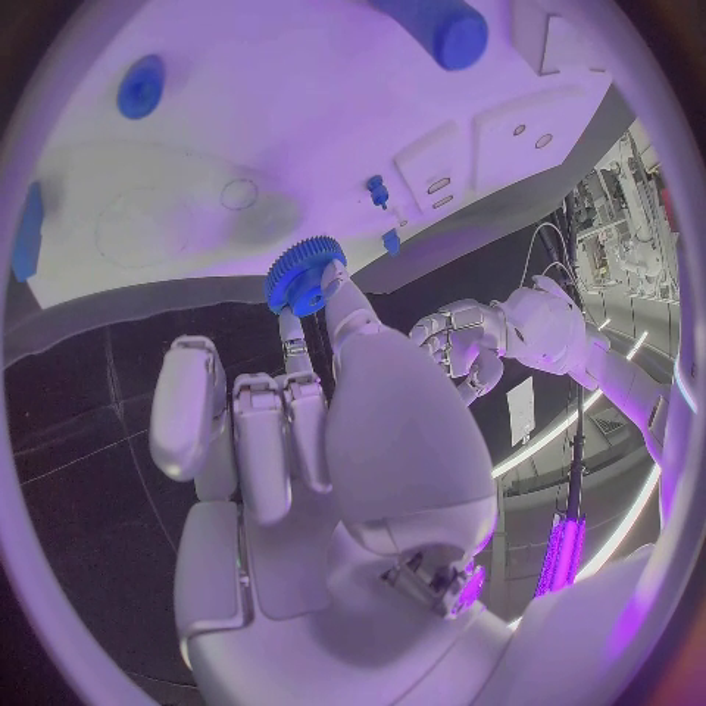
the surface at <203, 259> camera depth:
13.0 centimetres
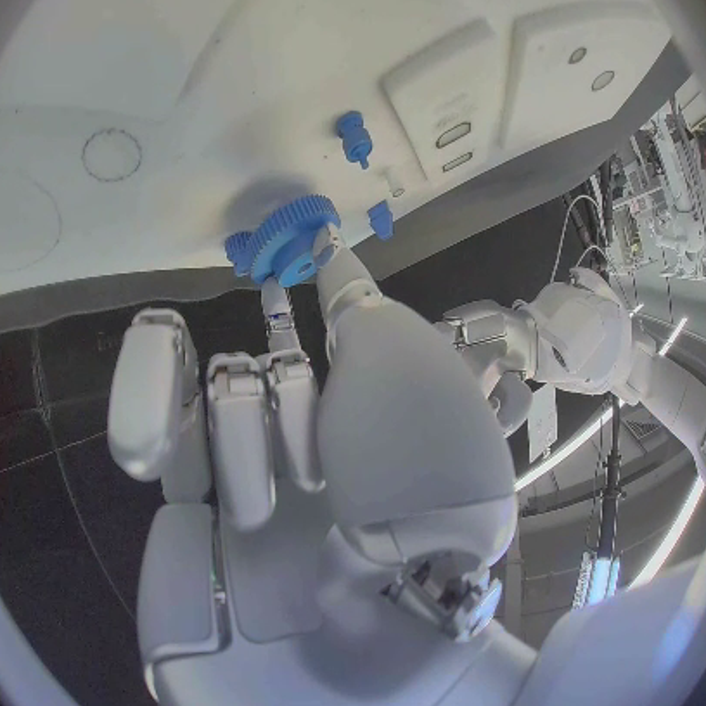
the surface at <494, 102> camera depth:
8.9 centimetres
